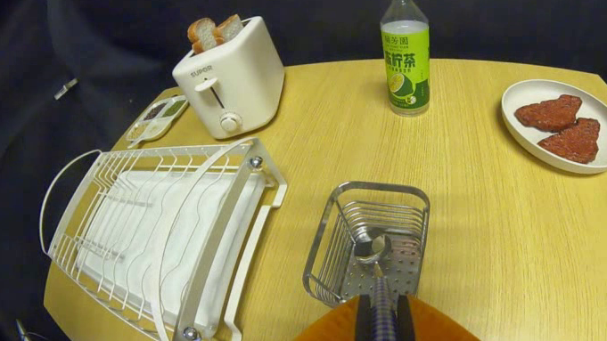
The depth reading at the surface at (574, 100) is 29 centimeters.
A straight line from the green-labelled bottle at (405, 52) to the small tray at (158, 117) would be 57 centimeters long.
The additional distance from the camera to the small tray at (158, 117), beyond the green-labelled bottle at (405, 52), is 32 centimeters.
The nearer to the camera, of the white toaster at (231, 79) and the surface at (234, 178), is the surface at (234, 178).
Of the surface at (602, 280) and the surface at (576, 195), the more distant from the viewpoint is the surface at (576, 195).
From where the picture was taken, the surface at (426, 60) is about 33 centimeters away.
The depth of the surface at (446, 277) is 22 centimeters.
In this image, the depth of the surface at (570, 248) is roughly 18 centimeters.
